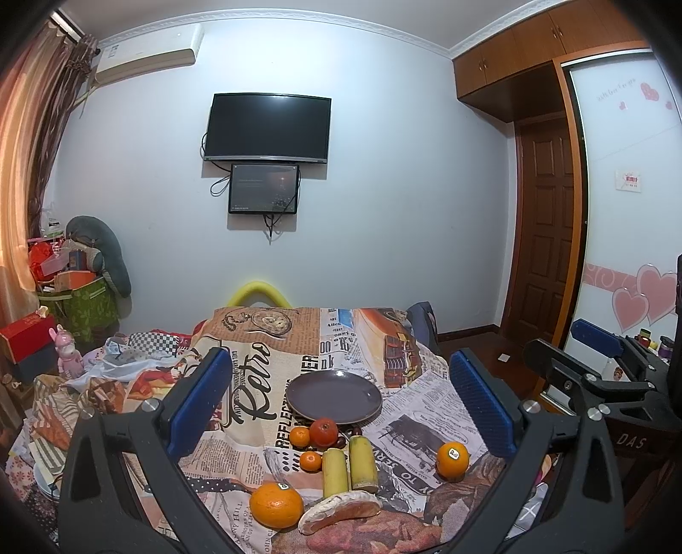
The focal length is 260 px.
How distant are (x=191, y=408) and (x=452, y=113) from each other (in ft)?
7.462

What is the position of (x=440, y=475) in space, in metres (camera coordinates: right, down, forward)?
(0.157, 0.319, 0.304)

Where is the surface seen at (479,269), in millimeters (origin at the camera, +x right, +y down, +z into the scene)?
(1178, -43, 2027)

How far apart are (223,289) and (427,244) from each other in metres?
1.417

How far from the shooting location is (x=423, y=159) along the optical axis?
1.679 metres

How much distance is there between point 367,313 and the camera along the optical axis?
90.5 centimetres

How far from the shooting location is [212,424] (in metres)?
0.360

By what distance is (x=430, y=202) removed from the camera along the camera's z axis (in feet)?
5.771

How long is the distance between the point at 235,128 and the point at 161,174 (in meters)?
0.536

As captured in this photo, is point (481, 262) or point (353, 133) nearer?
point (353, 133)

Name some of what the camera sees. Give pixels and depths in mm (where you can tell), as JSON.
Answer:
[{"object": "dark empty plate", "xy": [333, 395], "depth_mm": 513}, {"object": "grapefruit wedge", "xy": [340, 505]}, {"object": "stickered orange", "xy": [452, 460], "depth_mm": 288}, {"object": "wooden door", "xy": [544, 239], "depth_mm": 1663}, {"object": "red fruit", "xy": [323, 431], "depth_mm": 361}]

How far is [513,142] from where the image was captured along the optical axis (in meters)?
1.816

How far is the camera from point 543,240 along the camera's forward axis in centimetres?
166.8

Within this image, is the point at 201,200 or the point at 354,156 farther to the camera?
the point at 354,156

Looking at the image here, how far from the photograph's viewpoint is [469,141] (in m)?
1.760

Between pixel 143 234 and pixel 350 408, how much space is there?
60.92 inches

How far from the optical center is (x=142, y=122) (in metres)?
1.094

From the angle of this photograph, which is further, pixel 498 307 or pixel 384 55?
pixel 498 307
